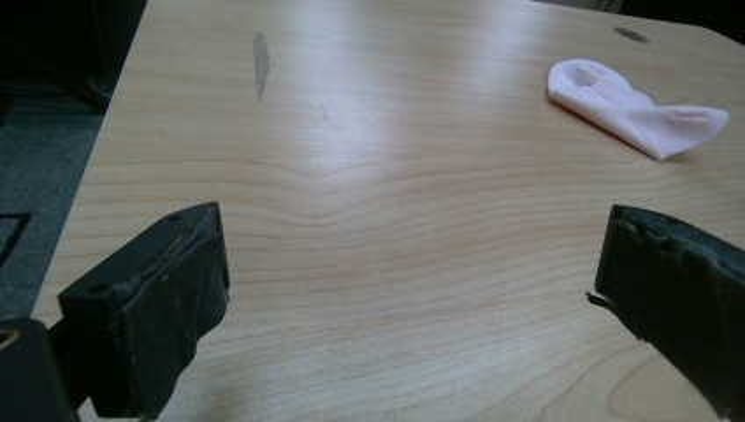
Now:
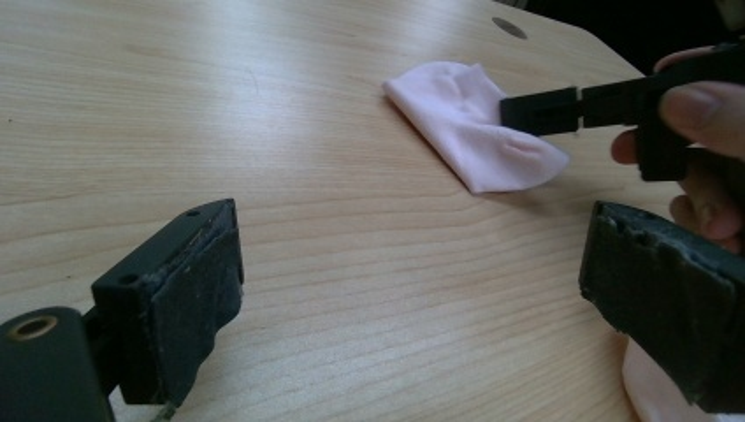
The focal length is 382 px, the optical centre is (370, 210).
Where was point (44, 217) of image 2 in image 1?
[412, 166]
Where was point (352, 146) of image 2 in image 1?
[550, 130]
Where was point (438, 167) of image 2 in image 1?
[614, 144]
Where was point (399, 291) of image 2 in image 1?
hidden
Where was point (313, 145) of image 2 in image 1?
[525, 129]
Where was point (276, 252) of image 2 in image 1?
[535, 191]
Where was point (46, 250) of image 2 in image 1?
[422, 182]
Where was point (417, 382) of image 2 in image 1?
hidden
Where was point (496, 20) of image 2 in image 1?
[615, 29]
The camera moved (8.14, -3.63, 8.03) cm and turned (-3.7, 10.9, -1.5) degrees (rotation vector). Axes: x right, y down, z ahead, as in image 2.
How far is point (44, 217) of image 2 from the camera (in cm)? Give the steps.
In image 1: (412, 166)
Lens distortion: small
Corrected for the turn = (412, 166) rotated by (3.7, -10.9, 1.5) degrees = (341, 141)
Disparity in x = 341 - 44 = 297 px
Pixels from centre = 341 - 370 = -29 px
Depth = (focal length × move right - pixels from centre × move ahead) / disparity = (382 × 8.14 - (-29) × 8.03) / 297 = (3109.48 - (-232.87)) / 297 = 3342.35 / 297 = 11.3 cm
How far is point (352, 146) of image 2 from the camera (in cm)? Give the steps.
In image 1: (550, 130)
Lens distortion: small
Corrected for the turn = (550, 130) rotated by (3.7, -10.9, 1.5) degrees = (472, 114)
Disparity in x = 472 - 352 = 120 px
Pixels from centre = 472 - 370 = 102 px
Depth = (focal length × move right - pixels from centre × move ahead) / disparity = (382 × 8.14 - 102 × 8.03) / 120 = (3109.48 - 819.06) / 120 = 2290.42 / 120 = 19.1 cm
